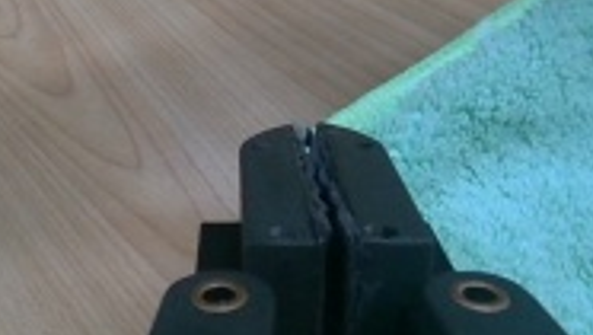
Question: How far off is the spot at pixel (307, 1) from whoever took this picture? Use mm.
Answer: 240 mm or so.

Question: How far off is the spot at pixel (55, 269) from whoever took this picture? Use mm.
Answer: 171 mm or so.

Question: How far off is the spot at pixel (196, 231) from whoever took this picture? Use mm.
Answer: 179 mm or so.

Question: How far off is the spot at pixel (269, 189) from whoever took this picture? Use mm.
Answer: 89 mm or so.

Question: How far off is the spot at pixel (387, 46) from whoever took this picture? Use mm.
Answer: 225 mm or so.

